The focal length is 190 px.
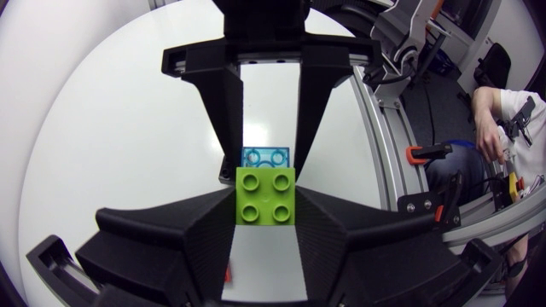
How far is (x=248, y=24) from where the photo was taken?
105 mm

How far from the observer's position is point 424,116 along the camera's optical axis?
121.5 cm

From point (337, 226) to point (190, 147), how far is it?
268mm

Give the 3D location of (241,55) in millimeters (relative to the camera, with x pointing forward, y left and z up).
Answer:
(123, 15, 57)

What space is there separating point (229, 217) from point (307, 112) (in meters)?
0.072

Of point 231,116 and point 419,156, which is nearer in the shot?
point 231,116

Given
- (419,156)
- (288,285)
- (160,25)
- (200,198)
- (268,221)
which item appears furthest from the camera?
(160,25)

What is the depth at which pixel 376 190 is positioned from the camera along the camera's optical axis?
25.0 centimetres

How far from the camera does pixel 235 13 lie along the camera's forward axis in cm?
10.1

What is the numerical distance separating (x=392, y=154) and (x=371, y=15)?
2.463 ft

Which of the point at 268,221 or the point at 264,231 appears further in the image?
the point at 264,231

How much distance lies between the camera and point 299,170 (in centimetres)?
13.2

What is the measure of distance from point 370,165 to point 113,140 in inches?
17.68

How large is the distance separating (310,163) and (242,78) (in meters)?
0.202

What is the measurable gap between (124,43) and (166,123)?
17.29 inches

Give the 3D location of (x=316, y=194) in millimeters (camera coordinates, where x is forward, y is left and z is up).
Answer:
(87, -25, -26)

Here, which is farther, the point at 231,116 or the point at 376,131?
the point at 376,131

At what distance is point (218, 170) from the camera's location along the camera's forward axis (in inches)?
10.31

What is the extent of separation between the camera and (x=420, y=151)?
0.222 metres

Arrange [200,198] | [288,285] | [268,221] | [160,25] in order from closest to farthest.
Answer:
[200,198]
[268,221]
[288,285]
[160,25]

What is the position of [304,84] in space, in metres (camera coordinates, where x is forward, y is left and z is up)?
(0.106, -0.023, 0.031)

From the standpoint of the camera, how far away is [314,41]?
0.109m

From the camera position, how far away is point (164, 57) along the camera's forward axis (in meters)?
0.126
